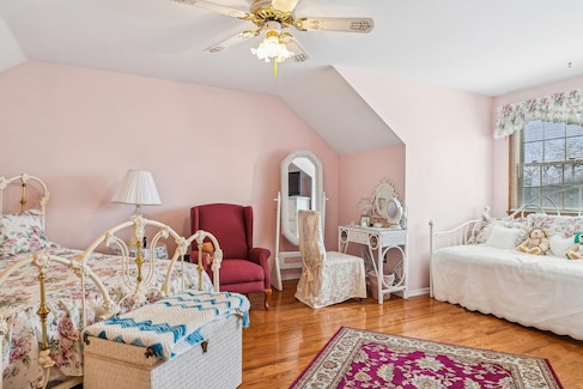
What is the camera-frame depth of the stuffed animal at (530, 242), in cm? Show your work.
Opposite edges: (516, 246), (549, 246)
Real size across the view ≈ 31.8 cm
Apparent size = 549 − 516 = 33 px
Focal length ≈ 360 px
Distance = focal length × real size ÷ apparent size = 360 × 31.8 ÷ 33 = 346.9 cm
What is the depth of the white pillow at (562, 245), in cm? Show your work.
Opposite edges: (549, 245), (573, 245)
Real size across the view ≈ 23.2 cm
Apparent size = 573 − 549 = 24 px
Distance = focal length × real size ÷ apparent size = 360 × 23.2 ÷ 24 = 348.0 cm
